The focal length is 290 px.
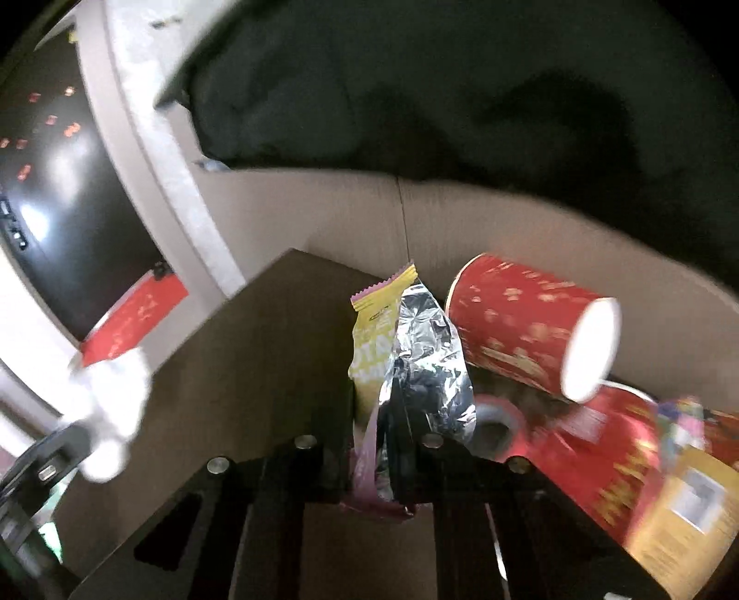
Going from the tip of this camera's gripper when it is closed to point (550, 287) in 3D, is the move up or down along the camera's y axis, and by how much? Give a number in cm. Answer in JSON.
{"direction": "up", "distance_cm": 4.8}

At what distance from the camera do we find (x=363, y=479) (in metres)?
0.080

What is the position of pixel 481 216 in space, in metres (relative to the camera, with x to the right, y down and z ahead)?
(0.070, -0.059, 0.159)

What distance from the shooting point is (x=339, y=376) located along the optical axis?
197 mm

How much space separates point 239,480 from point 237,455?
0.125 metres

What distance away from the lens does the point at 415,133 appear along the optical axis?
12.5cm

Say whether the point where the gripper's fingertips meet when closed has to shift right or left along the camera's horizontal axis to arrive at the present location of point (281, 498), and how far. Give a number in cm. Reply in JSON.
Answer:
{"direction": "left", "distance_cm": 2.1}

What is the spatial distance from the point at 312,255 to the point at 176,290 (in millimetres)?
1358

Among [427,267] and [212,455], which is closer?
[212,455]

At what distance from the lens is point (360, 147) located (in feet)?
0.515

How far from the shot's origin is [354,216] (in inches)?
9.41

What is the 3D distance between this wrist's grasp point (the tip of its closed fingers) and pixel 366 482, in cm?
5.3

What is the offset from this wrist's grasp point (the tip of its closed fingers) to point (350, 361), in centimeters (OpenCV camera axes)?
(-1.4, -0.1, 7.5)

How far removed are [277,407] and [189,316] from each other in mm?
1198

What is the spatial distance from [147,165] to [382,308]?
1.820 feet

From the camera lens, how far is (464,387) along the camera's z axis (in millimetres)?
112

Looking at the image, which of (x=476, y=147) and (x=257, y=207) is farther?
(x=257, y=207)

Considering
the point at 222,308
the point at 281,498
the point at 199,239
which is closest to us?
the point at 281,498

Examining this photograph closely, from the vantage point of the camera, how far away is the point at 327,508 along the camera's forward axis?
134mm

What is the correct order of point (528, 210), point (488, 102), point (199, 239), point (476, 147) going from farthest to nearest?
point (199, 239)
point (528, 210)
point (476, 147)
point (488, 102)

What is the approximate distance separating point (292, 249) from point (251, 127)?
0.155 meters

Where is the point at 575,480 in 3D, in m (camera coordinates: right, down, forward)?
(0.093, 0.075, 0.085)

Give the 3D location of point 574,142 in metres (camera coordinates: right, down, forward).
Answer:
(0.087, -0.071, 0.080)

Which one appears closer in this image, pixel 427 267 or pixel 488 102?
pixel 488 102

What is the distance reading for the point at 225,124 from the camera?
229mm

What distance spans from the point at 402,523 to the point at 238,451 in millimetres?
118

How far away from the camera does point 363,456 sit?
0.085m
